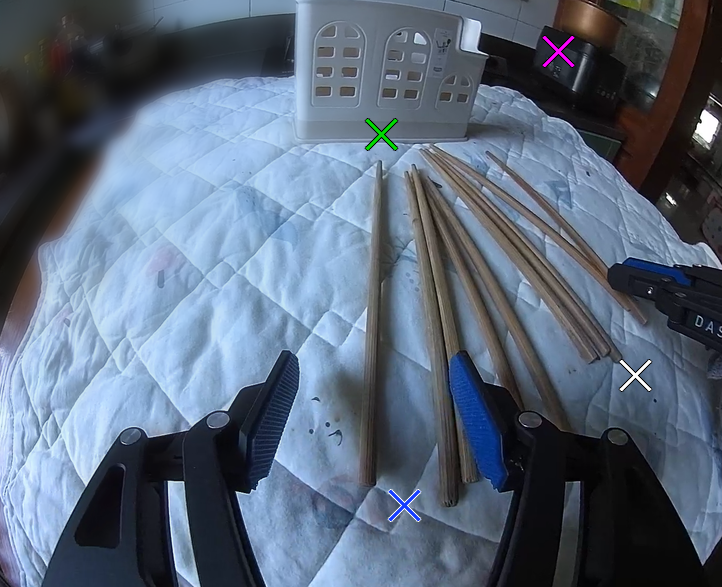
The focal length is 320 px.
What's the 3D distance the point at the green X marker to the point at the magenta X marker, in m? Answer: 0.897 m.
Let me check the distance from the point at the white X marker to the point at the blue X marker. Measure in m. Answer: 0.171 m.
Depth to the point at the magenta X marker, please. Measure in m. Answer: 0.622 m.
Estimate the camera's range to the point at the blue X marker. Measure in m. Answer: 0.111 m.
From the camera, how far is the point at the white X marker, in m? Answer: 0.147 m.
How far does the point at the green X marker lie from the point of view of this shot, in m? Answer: 0.286 m.
